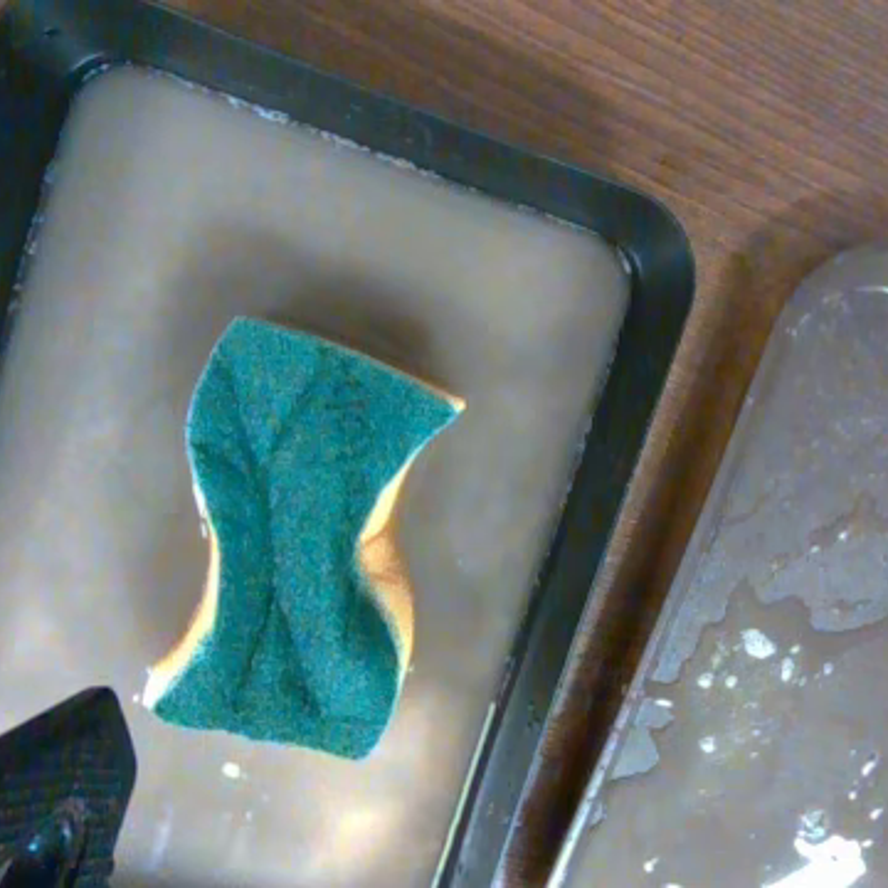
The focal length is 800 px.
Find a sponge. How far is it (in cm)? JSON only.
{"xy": [312, 423], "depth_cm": 21.9}
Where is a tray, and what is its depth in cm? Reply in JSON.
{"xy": [60, 38], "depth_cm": 20.4}
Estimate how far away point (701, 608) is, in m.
0.279
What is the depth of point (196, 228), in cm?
23.6
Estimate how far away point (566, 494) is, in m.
0.265
